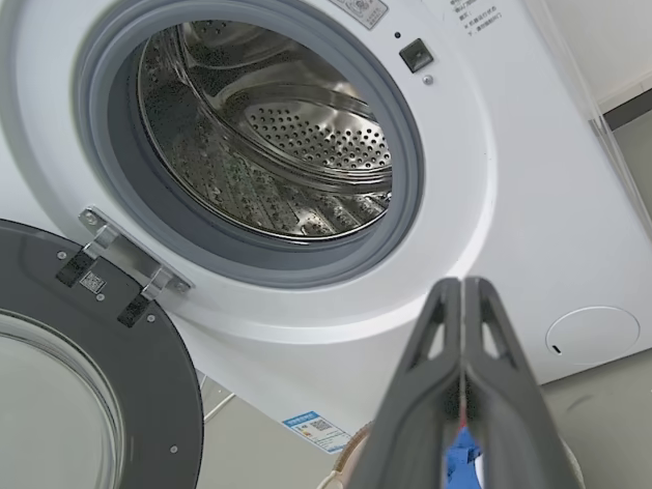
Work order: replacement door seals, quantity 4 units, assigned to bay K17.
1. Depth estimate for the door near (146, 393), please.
About 62.2 cm.
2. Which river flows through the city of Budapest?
The Danube
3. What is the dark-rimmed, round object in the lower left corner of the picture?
It is the open door of the washing machine.
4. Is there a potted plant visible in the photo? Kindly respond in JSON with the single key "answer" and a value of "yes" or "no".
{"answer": "no"}
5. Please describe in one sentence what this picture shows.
A grey gripper is positioned in front of a white front-loading washing machine whose round door stands open, revealing an empty metal drum.
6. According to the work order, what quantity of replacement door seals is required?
The work order requires 4 units.
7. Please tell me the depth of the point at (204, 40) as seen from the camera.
Around 87.8 cm.
